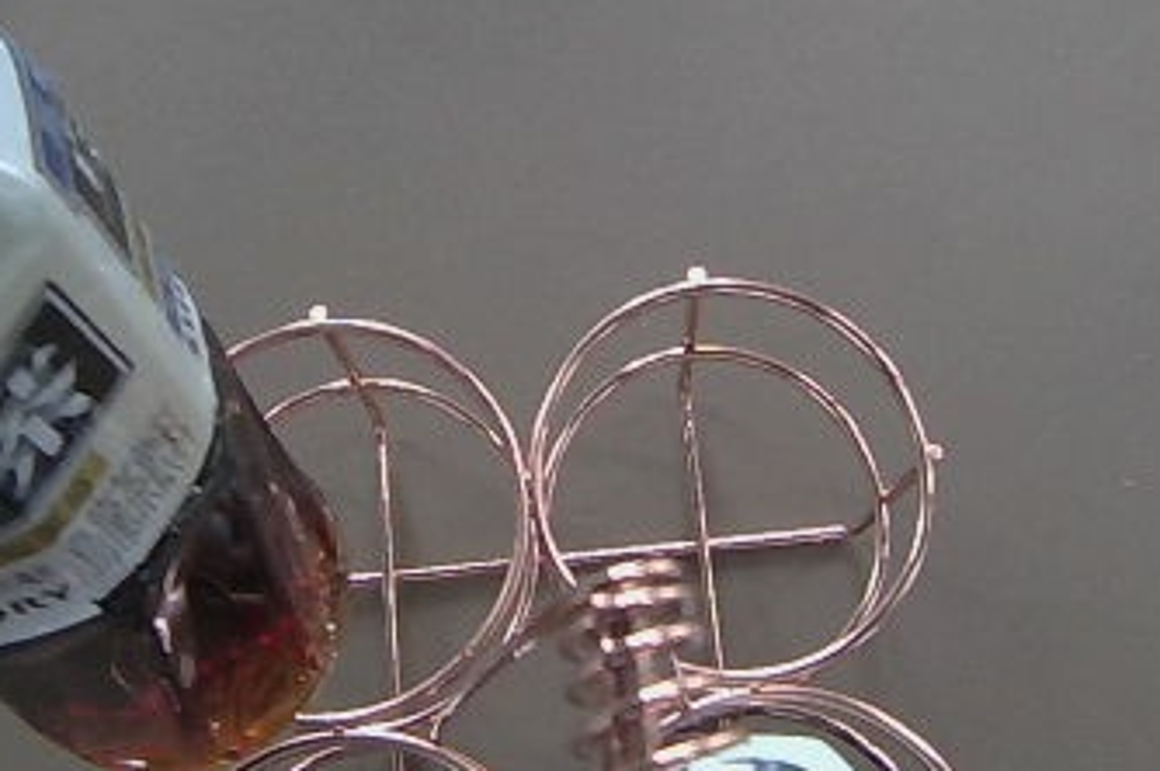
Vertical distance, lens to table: 458 mm
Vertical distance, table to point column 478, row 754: 0 mm
